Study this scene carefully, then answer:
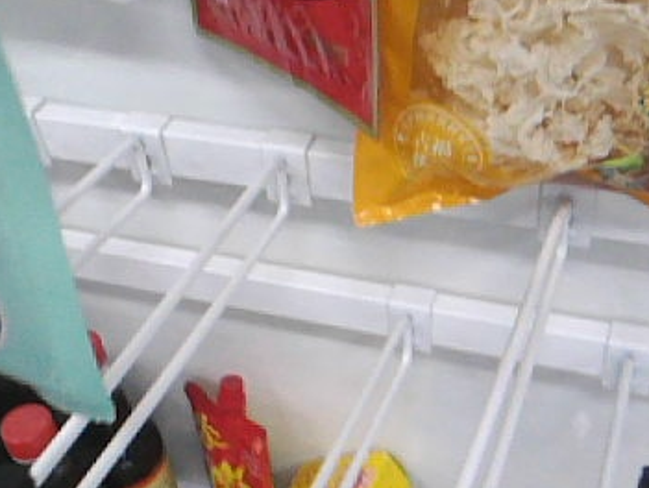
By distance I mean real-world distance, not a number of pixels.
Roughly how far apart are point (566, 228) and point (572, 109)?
9.0cm

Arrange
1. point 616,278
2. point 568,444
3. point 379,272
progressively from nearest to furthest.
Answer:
1. point 616,278
2. point 379,272
3. point 568,444

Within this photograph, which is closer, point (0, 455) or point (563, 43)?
point (563, 43)

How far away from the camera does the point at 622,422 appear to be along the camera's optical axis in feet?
1.50

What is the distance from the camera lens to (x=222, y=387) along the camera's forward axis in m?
0.62

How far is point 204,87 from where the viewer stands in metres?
0.50

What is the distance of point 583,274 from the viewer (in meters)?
0.49

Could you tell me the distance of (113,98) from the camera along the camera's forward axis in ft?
1.73

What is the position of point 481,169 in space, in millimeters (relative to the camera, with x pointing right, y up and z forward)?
(65, 31, 383)

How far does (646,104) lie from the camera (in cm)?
34.9

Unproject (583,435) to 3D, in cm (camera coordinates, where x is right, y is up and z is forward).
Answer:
(16.3, -12.1, 57.0)

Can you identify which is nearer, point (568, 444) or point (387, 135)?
point (387, 135)

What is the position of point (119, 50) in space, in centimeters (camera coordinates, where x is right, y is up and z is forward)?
(-11.3, 10.6, 50.8)

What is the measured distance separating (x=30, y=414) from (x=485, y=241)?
0.28 metres

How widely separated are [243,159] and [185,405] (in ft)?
0.89

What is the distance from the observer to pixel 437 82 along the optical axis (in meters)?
0.36

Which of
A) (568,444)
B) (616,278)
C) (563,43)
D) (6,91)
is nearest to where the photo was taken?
(6,91)

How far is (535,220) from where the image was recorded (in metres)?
0.45

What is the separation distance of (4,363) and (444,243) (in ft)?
1.09

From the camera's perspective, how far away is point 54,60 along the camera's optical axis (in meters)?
0.53

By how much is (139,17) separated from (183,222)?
134 millimetres

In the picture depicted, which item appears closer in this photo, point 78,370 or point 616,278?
point 78,370

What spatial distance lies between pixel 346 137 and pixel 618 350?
182mm
